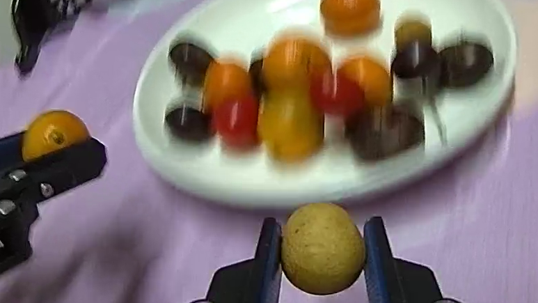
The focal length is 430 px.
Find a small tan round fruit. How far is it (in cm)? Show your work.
Location: (323, 258)
Endpoints: (323, 203), (323, 295)
Span in pixels = 295 - 203 = 92 px
True span ≈ 2.5 cm
Depth = focal length × true span / span in pixels = 430 × 2.5 / 92 = 11.7 cm
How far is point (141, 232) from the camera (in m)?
0.23
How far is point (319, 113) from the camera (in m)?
0.23
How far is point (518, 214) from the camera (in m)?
0.19
